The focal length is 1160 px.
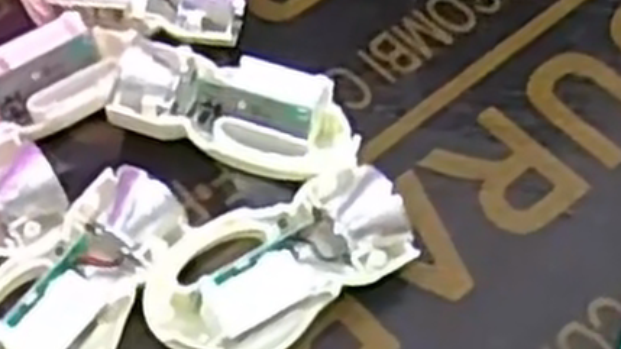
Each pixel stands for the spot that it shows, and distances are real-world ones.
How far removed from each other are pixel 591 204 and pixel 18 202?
150 mm

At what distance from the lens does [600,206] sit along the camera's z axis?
1.024 feet

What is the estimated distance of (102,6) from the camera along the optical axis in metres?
0.324

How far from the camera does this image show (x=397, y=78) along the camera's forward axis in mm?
335

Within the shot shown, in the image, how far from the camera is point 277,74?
1.014ft

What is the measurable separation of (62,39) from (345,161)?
8.5 centimetres

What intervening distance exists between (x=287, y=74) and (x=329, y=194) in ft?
0.124

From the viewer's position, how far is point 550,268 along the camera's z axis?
30.1cm

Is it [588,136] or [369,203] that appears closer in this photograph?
[369,203]

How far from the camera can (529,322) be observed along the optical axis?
294 mm

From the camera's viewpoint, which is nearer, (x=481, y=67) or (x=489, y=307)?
(x=489, y=307)

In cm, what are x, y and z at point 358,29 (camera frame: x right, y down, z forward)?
(1.4, -4.3, 34.6)

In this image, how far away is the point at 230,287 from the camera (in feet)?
0.894

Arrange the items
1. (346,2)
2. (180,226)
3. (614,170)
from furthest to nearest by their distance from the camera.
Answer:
(346,2) → (614,170) → (180,226)

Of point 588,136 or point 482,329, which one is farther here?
point 588,136

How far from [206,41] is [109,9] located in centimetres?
2.9

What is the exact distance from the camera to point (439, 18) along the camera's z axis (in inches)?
13.69

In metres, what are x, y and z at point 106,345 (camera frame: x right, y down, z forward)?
(-0.050, 0.042, 0.281)

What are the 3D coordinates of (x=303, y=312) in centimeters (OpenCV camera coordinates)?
(-0.2, 3.4, 28.6)

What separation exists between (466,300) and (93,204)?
9.8cm

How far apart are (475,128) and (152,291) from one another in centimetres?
10.5

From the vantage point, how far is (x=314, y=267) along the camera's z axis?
0.934 ft

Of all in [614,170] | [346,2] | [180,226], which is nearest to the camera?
[180,226]
